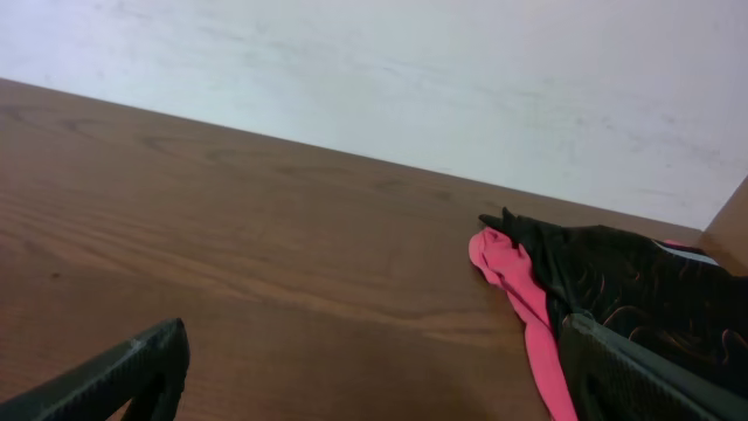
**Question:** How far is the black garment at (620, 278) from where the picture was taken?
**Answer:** 38.5 centimetres

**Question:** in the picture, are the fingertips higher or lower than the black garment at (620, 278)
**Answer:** lower

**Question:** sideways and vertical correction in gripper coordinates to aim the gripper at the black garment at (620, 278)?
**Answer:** right 25.3 centimetres and down 15.4 centimetres

